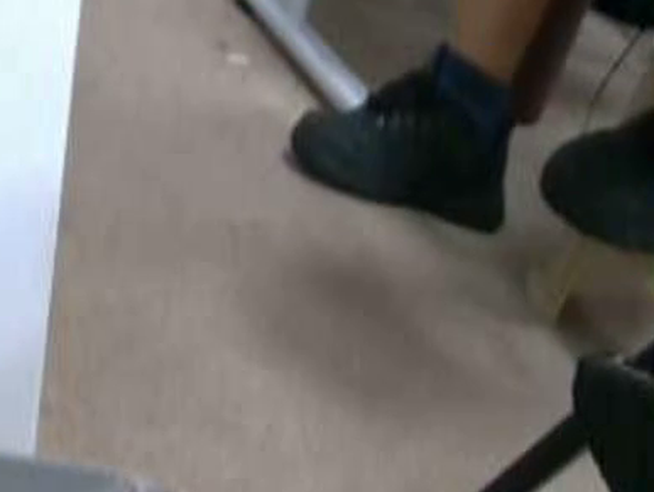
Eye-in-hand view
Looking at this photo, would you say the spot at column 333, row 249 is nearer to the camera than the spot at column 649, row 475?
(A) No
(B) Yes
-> (A)
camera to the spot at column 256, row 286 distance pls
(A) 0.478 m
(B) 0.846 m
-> (B)
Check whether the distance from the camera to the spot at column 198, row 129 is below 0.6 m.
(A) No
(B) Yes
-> (A)
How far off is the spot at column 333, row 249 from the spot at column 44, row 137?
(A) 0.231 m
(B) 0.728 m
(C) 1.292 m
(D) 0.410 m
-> (B)
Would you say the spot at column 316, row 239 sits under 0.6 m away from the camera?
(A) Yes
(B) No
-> (B)
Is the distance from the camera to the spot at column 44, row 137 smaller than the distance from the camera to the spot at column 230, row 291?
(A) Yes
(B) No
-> (A)
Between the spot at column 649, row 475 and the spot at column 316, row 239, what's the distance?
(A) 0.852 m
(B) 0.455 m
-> (A)
